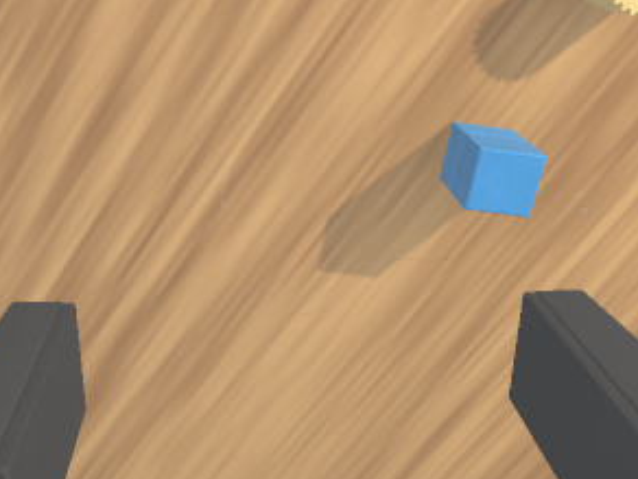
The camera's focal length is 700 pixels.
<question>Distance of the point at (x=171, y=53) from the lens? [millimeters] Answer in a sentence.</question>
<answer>The distance from the camera to the point at (x=171, y=53) is 205 millimeters.</answer>
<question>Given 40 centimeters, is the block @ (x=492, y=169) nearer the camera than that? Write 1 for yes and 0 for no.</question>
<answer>1</answer>
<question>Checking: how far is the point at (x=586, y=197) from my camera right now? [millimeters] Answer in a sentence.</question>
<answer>Along the camera's viewing axis, the point at (x=586, y=197) is 240 millimeters out.</answer>
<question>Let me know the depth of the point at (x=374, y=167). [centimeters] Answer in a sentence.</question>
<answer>The depth of the point at (x=374, y=167) is 22.8 centimeters.</answer>
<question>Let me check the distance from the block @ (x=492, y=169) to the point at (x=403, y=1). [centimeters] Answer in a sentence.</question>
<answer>The vector from the block @ (x=492, y=169) to the point at (x=403, y=1) has a length of 5.7 centimeters.</answer>
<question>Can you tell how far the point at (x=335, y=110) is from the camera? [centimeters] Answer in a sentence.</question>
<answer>The distance from the camera to the point at (x=335, y=110) is 21.8 centimeters.</answer>
